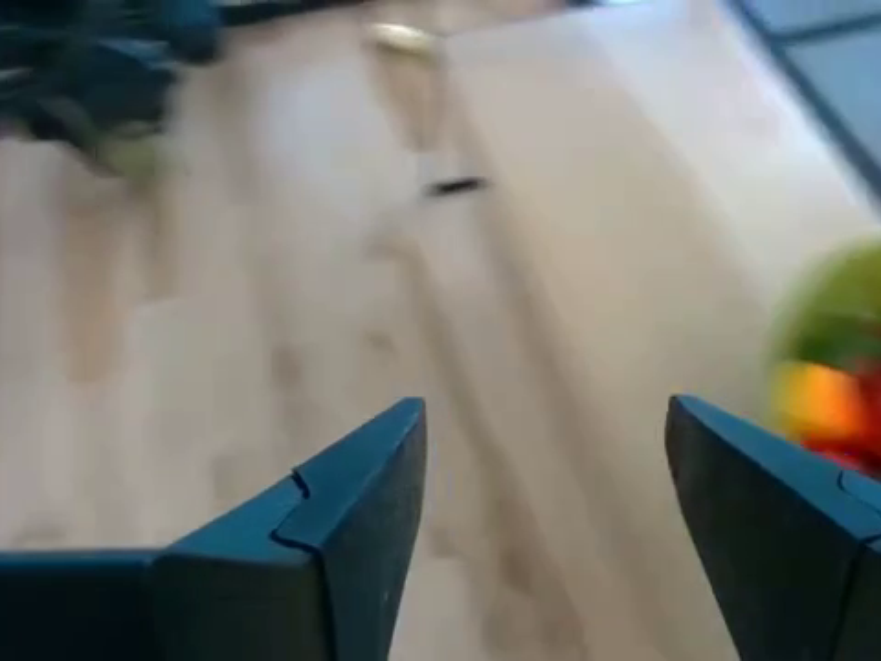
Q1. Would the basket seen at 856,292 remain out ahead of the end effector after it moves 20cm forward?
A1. no

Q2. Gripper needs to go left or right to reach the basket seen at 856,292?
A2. right

